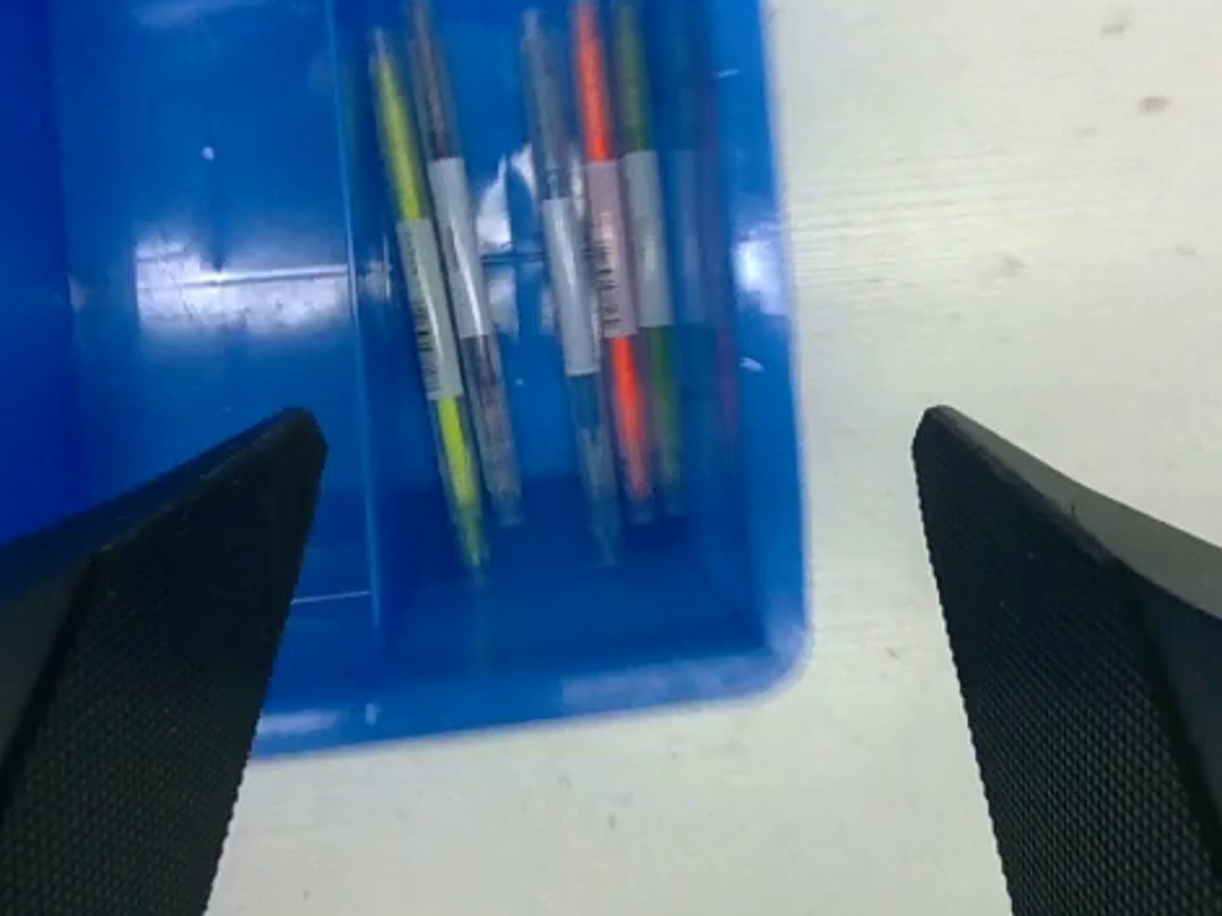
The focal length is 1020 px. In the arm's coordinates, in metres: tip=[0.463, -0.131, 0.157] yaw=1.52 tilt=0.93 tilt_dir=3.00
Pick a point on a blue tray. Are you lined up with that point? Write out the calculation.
Blue tray: pixel (154, 201)
Spot straight below the gripper: (566, 439)
Gap right in the picture ≈ -0.111 m
Gap up in the picture ≈ 0.064 m
Picture right, in the arm's axes = (cos(yaw), sin(yaw)) = (cos(1.52), sin(1.52)) = (0.051, 0.999)
Picture up, in the arm's axes = (-sin(yaw), cos(yaw)) = (-0.999, 0.051)
Move = gap right × picture right + gap up × picture up = -0.111 × (0.051, 0.999) + 0.064 × (-0.999, 0.051) = (-0.070, -0.108) m
Target = tip + move = (0.463, -0.131) + (-0.070, -0.108) = (0.393, -0.239) m
Length of the move = √((-0.070)² + (-0.108)²) = 0.129 m
Lined up (within 0.02 m)? 0.129 ≥ 0.02, so no
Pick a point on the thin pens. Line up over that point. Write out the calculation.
Thin pens: pixel (582, 291)
Spot straight below the gripper: (566, 439)
Gap right in the picture ≈ 0.004 m
Gap up in the picture ≈ 0.041 m
Picture right, in the arm's axes = (cos(yaw), sin(yaw)) = (cos(1.52), sin(1.52)) = (0.051, 0.999)
Picture up, in the arm's axes = (-sin(yaw), cos(yaw)) = (-0.999, 0.051)
Move = gap right × picture right + gap up × picture up = 0.004 × (0.051, 0.999) + 0.041 × (-0.999, 0.051) = (-0.041, 0.006) m
Target = tip + move = (0.463, -0.131) + (-0.041, 0.006) = (0.422, -0.125) m
Length of the move = √((-0.041)² + 0.006²) = 0.041 m
Lined up to begin with (within 0.02 m)? 0.041 ≥ 0.02, so no
